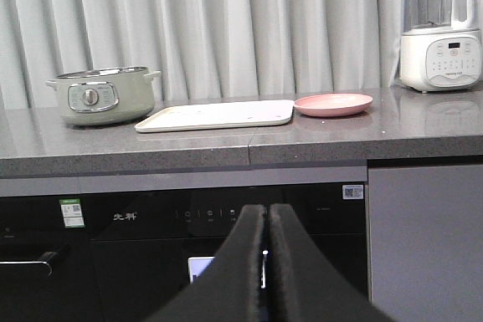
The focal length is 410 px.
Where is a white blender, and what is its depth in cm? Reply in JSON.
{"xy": [439, 28], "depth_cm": 117.9}
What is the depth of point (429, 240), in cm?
83.7
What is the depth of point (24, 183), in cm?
89.2
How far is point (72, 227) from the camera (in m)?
0.911
